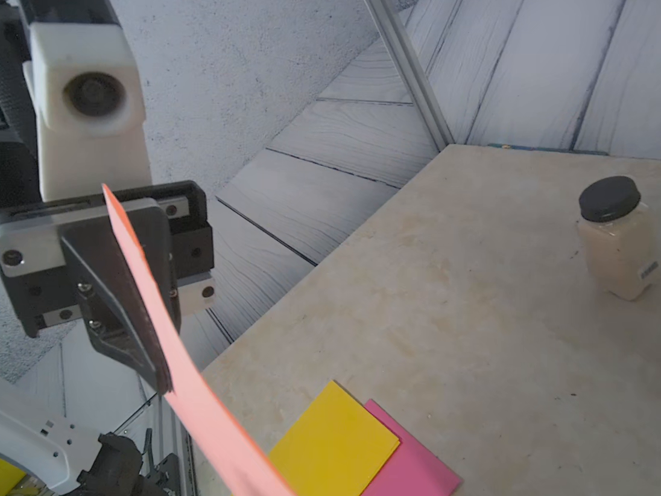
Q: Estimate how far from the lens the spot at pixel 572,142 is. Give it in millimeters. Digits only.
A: 624
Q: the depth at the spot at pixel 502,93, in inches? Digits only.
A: 26.7
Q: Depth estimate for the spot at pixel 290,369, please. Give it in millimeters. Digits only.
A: 598
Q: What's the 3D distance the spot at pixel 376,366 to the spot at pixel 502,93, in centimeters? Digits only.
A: 45.2
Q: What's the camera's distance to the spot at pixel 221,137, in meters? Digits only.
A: 0.706
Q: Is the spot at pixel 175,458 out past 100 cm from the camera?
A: No.
